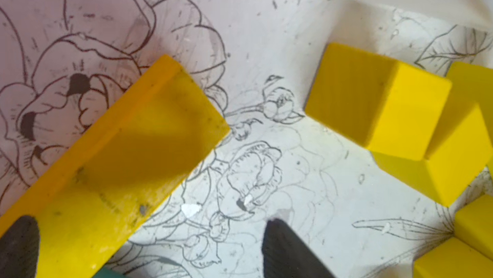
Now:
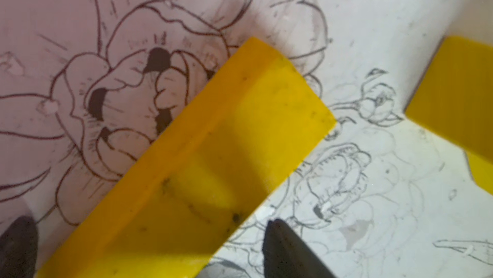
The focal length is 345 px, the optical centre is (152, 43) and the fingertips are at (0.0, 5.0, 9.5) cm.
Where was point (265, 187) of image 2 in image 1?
[172, 181]
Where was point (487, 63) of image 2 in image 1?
[352, 62]
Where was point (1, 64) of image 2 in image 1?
out of view
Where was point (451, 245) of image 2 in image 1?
[369, 225]
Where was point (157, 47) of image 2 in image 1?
[77, 73]
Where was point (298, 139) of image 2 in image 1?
[201, 140]
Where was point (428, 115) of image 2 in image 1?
[318, 110]
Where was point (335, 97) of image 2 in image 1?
[240, 102]
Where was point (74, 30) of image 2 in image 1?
[2, 64]
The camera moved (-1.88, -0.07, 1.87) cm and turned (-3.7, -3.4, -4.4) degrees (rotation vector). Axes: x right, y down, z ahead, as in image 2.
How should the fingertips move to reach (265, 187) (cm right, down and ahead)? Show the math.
Same point in image 1: (172, 181)
Lens distortion: small
With the camera's turn undone = (172, 181) rotated by (3.7, 3.4, 4.4) degrees = (182, 158)
Parallax in x = 182 - 265 = -83 px
Pixels from centre = 182 - 152 = 30 px
Depth = (focal length * move right - pixels from centre * move ahead) / parallax = (345 * (-1.88) - 30 * 1.87) / (-83) = (-648.6 - 56.1) / (-83) = -704.7 / (-83) = 8.5 cm
Right of the camera ≈ 2.8 cm
Down from the camera ≈ 3.3 cm
Offset = (right, down, depth) - fingertips = (2.8, 3.3, 8.5) - (0.0, 5.0, 9.5) = (2.8, -1.7, -1.0) cm
Between the fingers? no
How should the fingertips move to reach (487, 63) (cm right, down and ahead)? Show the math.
Same point in image 1: (352, 62)
Lens distortion: small
With the camera's turn undone = (352, 62) rotated by (3.7, 3.4, 4.4) degrees = (378, 57)
Parallax in x = 378 - 487 = -109 px
Pixels from centre = 378 - 152 = 226 px
Depth = (focal length * move right - pixels from centre * move ahead) / parallax = (345 * (-1.88) - 226 * 1.87) / (-109) = (-648.6 - 422.62) / (-109) = -1071.22 / (-109) = 9.8 cm
Right of the camera = (x - centre x) * depth / focal length = (487 - 152) * 9.8 / 345 = 9.5 cm
Down from the camera = (y - centre y) * depth / focal length = (63 - 43) * 9.8 / 345 = 0.6 cm
Offset = (right, down, depth) - fingertips = (9.5, 0.6, 9.8) - (0.0, 5.0, 9.5) = (9.5, -4.4, 0.3) cm
Between the fingers? no
